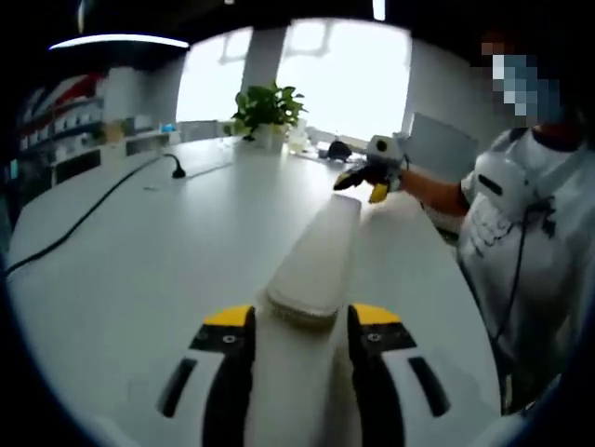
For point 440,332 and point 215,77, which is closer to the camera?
point 440,332

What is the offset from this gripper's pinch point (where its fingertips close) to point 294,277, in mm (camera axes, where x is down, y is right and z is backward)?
(-7, -4, -24)

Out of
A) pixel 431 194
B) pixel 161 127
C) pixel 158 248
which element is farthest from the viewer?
pixel 161 127

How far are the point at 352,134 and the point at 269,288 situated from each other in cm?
248.5

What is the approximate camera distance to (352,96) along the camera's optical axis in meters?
2.012

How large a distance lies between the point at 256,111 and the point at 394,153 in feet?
2.602

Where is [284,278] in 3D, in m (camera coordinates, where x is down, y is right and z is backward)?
(0.044, -0.014, -0.146)

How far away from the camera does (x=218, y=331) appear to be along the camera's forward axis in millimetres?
78

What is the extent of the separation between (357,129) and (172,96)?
12.178 feet

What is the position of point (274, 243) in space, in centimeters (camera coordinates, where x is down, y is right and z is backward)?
(2.6, -3.4, -22.9)

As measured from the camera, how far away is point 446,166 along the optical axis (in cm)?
172.9

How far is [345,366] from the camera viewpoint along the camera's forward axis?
10.7cm

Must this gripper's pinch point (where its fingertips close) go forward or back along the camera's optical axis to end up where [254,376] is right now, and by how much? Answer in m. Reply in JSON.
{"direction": "back", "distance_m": 0.032}

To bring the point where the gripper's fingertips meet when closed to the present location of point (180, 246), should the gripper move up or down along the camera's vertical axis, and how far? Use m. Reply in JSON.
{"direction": "up", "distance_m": 0.023}

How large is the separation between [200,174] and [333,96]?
2.318 meters

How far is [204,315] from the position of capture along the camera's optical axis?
125mm

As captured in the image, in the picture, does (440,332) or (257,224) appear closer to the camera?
(440,332)

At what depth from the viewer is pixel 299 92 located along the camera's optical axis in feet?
7.220

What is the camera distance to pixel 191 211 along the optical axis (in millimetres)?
262

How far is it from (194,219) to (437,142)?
236.5 centimetres

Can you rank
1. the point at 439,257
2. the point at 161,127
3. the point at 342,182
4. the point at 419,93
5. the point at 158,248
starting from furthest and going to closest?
1. the point at 161,127
2. the point at 419,93
3. the point at 342,182
4. the point at 439,257
5. the point at 158,248

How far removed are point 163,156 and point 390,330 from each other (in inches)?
33.25

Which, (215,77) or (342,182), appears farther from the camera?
(215,77)

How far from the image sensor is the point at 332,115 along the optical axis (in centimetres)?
221.6

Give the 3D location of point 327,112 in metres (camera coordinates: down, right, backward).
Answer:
(-1.406, 0.315, -2.213)

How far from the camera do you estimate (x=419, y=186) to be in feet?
1.360

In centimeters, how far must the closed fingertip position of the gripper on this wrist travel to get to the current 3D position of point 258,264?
8.0
